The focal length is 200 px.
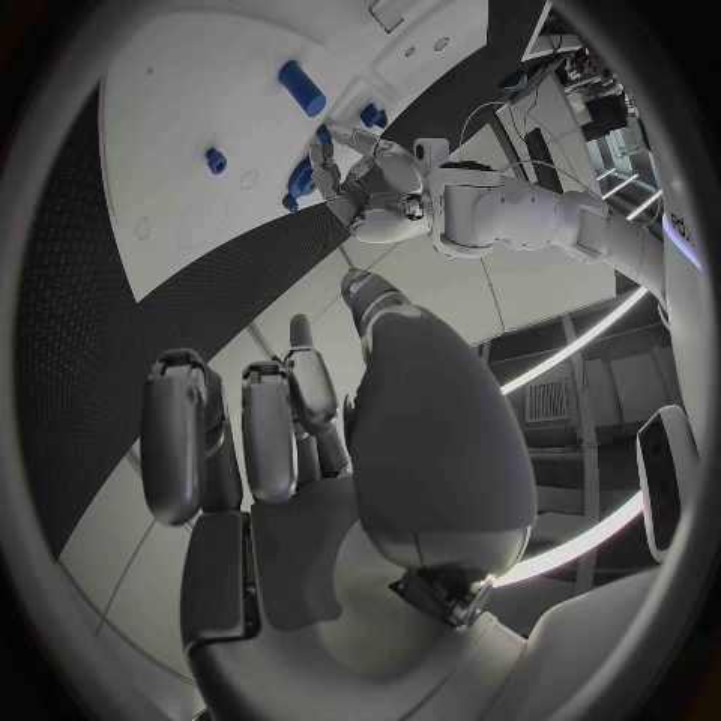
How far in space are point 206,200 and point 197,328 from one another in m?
0.339

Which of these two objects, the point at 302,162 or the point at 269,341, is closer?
the point at 302,162

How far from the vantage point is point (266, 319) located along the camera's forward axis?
50.30 inches

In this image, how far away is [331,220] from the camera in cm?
59.3

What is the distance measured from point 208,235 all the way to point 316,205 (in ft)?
0.923

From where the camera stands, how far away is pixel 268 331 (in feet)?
4.246

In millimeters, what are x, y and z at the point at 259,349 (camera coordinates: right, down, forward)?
(-660, -49, 1270)

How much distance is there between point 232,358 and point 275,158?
1257mm

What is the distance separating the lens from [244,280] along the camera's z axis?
1.414ft

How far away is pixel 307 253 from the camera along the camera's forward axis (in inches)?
27.75

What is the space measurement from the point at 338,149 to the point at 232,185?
0.176 metres

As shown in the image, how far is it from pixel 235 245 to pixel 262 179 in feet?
0.420

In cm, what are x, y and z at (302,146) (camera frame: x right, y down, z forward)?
(-6.6, -20.8, 19.0)

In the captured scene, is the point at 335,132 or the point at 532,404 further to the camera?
the point at 532,404

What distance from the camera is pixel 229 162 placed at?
13.1cm

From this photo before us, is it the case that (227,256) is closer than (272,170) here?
No

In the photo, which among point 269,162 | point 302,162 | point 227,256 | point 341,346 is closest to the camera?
point 269,162

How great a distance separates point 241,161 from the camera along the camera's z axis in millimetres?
141

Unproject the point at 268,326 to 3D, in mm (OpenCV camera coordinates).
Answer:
(-608, -173, 1298)

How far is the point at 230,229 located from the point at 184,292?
11.7 cm

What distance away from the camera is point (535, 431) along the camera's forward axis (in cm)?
136.8

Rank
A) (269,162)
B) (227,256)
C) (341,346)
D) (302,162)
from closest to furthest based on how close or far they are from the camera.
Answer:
(269,162) → (302,162) → (227,256) → (341,346)

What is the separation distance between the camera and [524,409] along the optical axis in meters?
1.463
